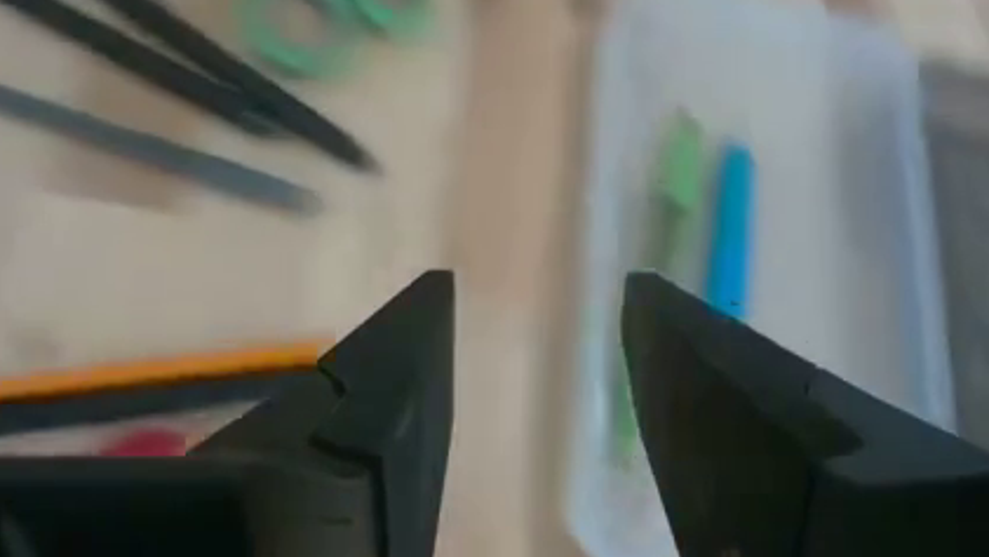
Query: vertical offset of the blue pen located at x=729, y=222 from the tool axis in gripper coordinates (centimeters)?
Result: 6.5 centimetres down
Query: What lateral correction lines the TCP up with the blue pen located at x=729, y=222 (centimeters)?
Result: 8.9 centimetres right
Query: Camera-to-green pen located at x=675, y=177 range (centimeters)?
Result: 30.1 centimetres
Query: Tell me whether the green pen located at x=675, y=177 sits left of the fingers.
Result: no
